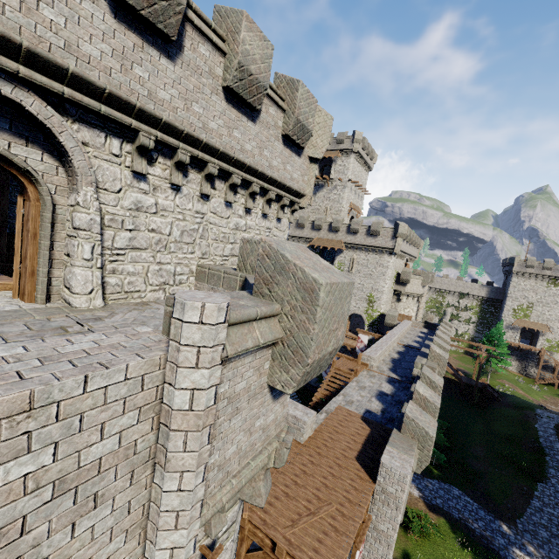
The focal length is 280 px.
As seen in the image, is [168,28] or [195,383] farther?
[168,28]

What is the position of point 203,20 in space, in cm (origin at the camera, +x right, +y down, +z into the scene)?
(-186, -631, 681)

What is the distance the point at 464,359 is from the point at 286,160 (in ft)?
224

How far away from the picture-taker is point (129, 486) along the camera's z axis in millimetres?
3119

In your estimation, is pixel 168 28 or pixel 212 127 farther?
pixel 212 127

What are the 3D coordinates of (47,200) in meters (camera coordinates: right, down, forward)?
(-4.51, -1.54, 5.44)

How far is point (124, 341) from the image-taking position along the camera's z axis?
332cm

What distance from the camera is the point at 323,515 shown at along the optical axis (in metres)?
8.60

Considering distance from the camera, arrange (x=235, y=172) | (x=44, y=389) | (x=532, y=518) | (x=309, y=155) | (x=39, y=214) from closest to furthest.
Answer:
1. (x=44, y=389)
2. (x=39, y=214)
3. (x=235, y=172)
4. (x=309, y=155)
5. (x=532, y=518)

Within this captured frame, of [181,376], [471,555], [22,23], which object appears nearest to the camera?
[181,376]

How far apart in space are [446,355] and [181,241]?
2033 centimetres

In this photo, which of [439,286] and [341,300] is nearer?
[341,300]

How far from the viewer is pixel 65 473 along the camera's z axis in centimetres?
252

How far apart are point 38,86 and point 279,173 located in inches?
277

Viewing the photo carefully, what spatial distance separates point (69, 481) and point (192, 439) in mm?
1104

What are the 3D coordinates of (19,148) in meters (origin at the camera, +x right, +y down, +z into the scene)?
(-4.71, -2.37, 5.07)

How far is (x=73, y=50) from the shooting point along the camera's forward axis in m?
4.85

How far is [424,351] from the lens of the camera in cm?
2203

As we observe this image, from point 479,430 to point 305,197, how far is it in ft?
123

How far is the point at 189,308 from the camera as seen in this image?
114 inches

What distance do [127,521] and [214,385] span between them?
1842 mm

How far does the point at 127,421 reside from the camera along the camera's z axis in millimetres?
2947

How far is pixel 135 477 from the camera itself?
3166 millimetres
